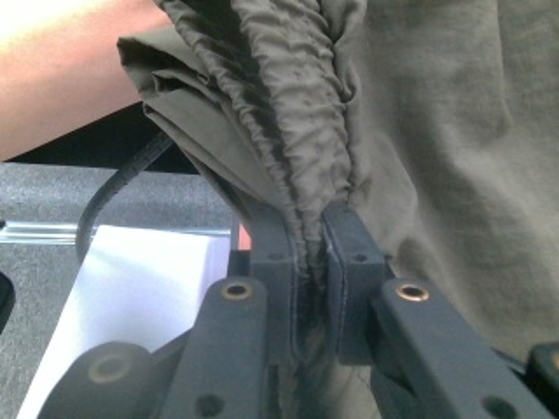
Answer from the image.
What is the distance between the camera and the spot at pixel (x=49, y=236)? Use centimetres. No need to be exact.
119cm.
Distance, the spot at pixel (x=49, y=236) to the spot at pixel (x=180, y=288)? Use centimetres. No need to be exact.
109cm.
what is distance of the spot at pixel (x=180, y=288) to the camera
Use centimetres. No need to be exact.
31cm.
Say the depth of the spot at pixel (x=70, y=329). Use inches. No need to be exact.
10in.
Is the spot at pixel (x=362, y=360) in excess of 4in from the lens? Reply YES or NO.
NO.
